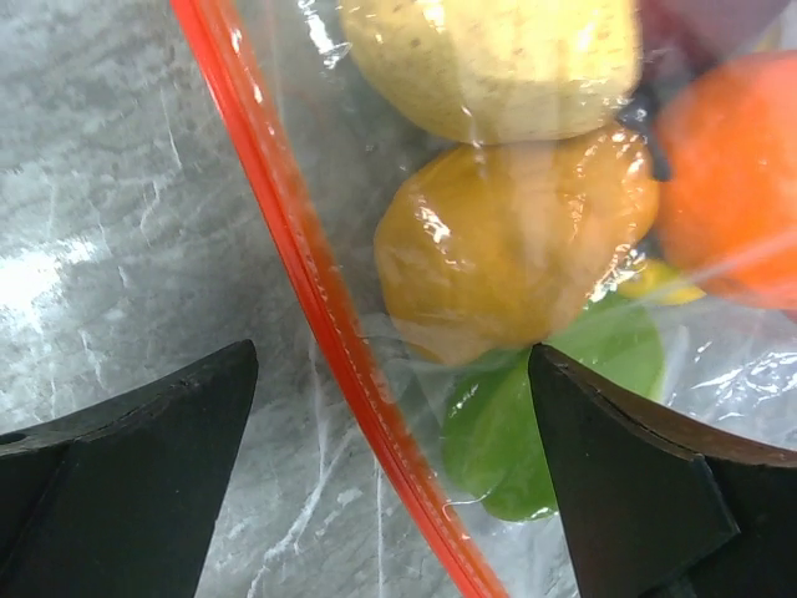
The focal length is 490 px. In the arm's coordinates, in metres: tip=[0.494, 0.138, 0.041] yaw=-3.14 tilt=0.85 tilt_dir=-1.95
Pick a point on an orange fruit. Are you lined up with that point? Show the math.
Orange fruit: at (726, 224)
Spot straight below the gripper: (369, 344)
Error right in the image ≈ 0.086 m
Error up in the image ≈ 0.040 m
Image right, in the arm's axes = (cos(yaw), sin(yaw)) = (cos(-3.14), sin(-3.14)) = (-1.000, -0.002)
Image up, in the arm's axes = (-sin(yaw), cos(yaw)) = (0.002, -1.000)
Move = error right * image right + error up * image up = 0.086 * (-1.000, -0.002) + 0.040 * (0.002, -1.000) = (-0.086, -0.040) m
Target = tip + move = (0.494, 0.138) + (-0.086, -0.040) = (0.408, 0.098) m
Length of the move = sqrt((-0.086)^2 + (-0.040)^2) = 0.095 m
Lined up (within 0.02 m)? 0.095 >= 0.02, so no
